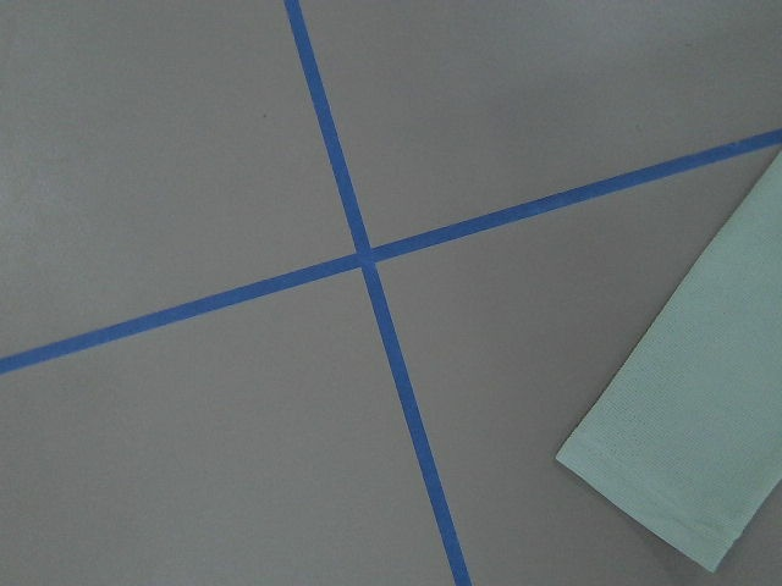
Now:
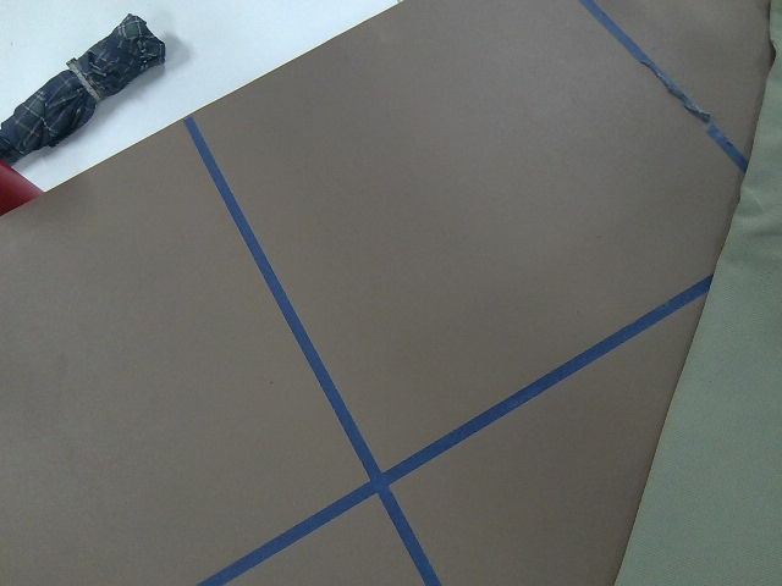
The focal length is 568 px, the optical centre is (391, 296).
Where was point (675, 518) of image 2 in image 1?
[669, 365]
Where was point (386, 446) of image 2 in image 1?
[383, 221]
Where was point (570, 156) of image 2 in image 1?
out of view
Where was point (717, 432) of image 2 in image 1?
[743, 292]
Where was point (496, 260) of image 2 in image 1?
[564, 40]
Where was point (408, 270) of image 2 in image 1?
[457, 24]
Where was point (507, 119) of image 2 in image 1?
out of view
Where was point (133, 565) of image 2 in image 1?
[71, 280]
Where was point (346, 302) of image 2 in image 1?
[373, 43]
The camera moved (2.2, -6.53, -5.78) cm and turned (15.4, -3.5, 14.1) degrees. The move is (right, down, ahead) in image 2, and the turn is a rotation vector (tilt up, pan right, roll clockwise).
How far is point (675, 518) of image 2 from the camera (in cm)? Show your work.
Match in image 1: (669, 365)
Lens distortion: small
With the camera's turn undone = (669, 365) rotated by (-15.4, 3.5, -14.1) degrees = (759, 449)
Shift in x = 759 - 675 = 84 px
Pixels from centre = 759 - 391 = 368 px
Depth = (focal length · move right - pixels from centre · move ahead) / shift = (568 · 2.2 - 368 · (-5.78)) / 84 = (1249.6 - (-2127.04)) / 84 = 3376.64 / 84 = 40.2 cm
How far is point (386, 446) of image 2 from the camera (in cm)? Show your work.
Match in image 1: (383, 221)
Lens distortion: small
With the camera's turn undone = (383, 221) rotated by (-15.4, 3.5, -14.1) degrees = (418, 373)
Shift in y = 373 - 446 = -73 px
Pixels from centre = 373 - 296 = 77 px
Depth = (focal length · move down - pixels from centre · move ahead) / shift = (568 · (-6.53) - 77 · (-5.78)) / (-73) = (-3709.04 - (-445.06)) / (-73) = -3263.98 / (-73) = 44.7 cm
